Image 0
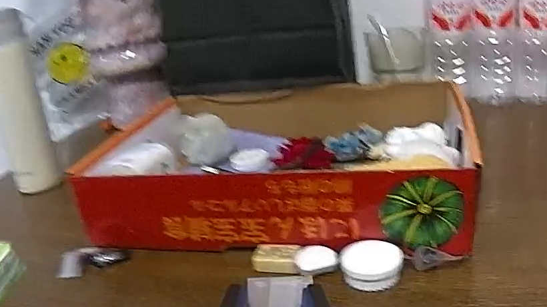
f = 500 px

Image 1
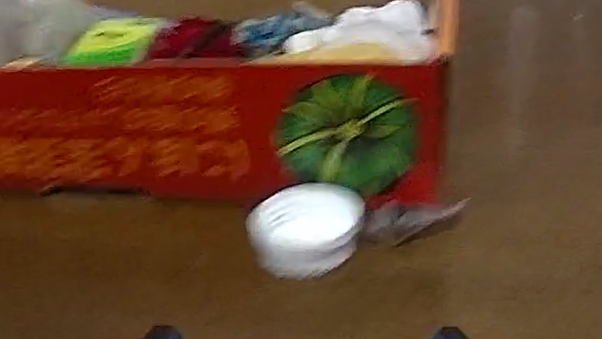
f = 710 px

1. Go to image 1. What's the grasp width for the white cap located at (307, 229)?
0.047 m or so.
